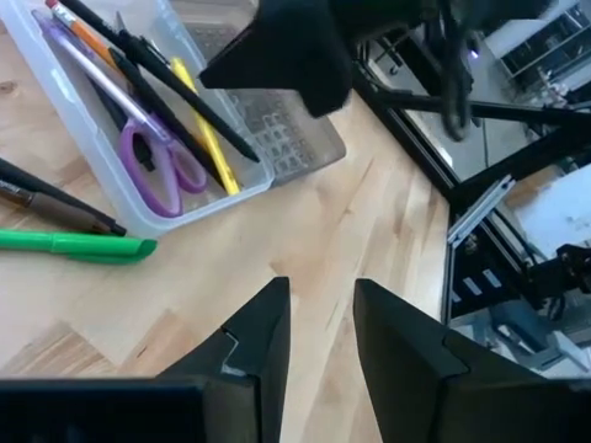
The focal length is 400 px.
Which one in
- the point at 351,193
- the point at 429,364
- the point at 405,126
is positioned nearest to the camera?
the point at 429,364

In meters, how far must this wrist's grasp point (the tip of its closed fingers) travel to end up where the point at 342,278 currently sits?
0.310

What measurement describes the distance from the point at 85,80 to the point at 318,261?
0.255 m

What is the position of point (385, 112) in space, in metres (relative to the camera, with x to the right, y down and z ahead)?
(0.154, -0.186, 0.685)

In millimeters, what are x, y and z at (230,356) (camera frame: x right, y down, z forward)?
(-10, 22, 63)

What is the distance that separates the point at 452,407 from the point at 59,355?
0.717ft

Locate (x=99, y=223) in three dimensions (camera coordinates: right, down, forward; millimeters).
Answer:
(-124, 1, 247)

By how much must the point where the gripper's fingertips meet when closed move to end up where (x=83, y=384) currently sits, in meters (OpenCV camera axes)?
(-0.026, -0.006, -0.075)

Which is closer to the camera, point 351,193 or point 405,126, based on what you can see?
point 351,193

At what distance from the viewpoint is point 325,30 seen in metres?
0.198

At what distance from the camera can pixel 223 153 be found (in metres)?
0.349

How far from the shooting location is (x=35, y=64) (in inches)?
10.49

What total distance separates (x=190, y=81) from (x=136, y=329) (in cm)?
21.3

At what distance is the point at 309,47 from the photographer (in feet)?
0.615

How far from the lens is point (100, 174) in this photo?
0.860ft

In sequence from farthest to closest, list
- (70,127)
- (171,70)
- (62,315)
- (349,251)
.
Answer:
1. (349,251)
2. (171,70)
3. (70,127)
4. (62,315)

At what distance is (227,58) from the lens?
25.3 centimetres

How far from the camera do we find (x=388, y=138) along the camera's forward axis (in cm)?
68.5

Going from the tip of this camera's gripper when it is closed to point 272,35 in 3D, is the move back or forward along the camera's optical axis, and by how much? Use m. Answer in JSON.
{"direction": "forward", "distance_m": 0.075}

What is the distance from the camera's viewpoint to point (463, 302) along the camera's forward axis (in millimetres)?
848

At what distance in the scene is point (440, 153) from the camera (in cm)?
75.0

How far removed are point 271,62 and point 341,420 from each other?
10.98 inches

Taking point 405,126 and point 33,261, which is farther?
point 405,126

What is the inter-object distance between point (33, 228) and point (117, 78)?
0.488ft

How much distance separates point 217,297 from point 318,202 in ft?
0.620

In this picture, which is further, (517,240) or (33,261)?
(517,240)

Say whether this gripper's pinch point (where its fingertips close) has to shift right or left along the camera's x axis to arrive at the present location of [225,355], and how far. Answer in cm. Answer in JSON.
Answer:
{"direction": "left", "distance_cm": 1.9}
